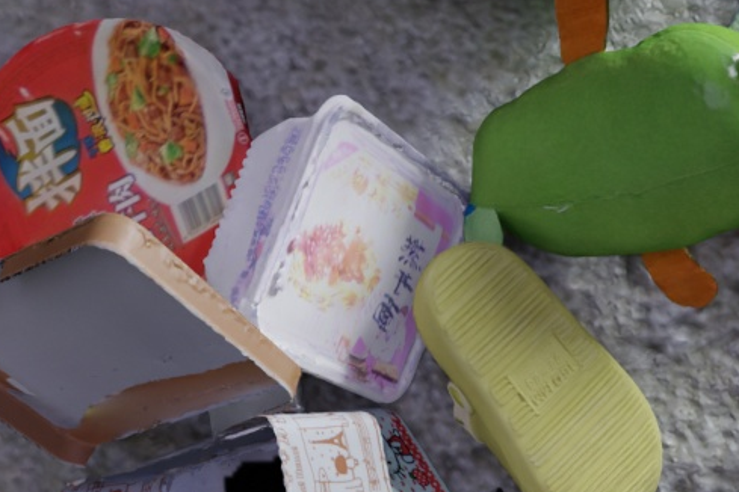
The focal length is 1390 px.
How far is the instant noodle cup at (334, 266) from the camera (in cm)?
76.4
